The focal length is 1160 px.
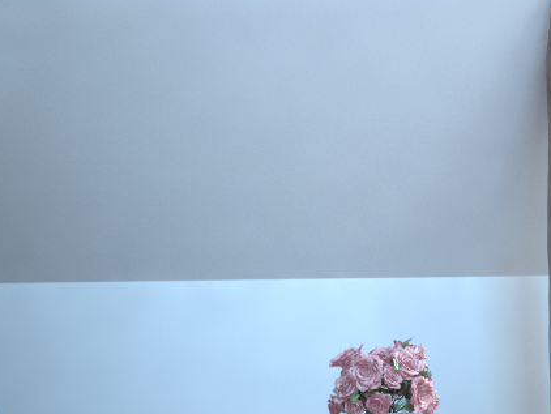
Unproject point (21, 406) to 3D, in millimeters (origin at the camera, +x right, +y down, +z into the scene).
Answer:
(-929, 733, 4374)

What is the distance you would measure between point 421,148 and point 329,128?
1.04ft

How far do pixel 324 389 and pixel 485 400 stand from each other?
0.59 m

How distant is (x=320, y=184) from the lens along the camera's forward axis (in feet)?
13.2

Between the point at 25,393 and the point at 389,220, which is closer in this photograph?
the point at 389,220

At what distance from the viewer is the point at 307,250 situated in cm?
419

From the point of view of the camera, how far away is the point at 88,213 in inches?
164

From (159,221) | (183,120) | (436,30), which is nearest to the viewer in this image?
(436,30)

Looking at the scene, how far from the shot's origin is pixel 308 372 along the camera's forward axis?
426cm

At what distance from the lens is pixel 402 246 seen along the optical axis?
4144 mm

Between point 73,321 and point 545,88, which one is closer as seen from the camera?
point 545,88

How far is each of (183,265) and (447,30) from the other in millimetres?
1350

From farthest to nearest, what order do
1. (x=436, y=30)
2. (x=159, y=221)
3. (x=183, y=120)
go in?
1. (x=159, y=221)
2. (x=183, y=120)
3. (x=436, y=30)

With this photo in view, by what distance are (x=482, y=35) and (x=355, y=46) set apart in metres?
0.40

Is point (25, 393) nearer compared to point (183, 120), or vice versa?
point (183, 120)

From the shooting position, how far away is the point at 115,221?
13.7 ft

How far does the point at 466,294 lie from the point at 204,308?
3.17ft

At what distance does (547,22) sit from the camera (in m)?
3.55

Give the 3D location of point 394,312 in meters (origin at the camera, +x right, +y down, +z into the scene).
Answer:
(0.44, 0.39, 4.23)

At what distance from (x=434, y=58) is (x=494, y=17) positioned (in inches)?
9.2

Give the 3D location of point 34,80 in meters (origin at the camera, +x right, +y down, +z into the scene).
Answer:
(-0.78, -0.41, 3.84)

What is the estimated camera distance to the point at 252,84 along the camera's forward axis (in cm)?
378

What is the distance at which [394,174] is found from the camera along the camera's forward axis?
13.0ft
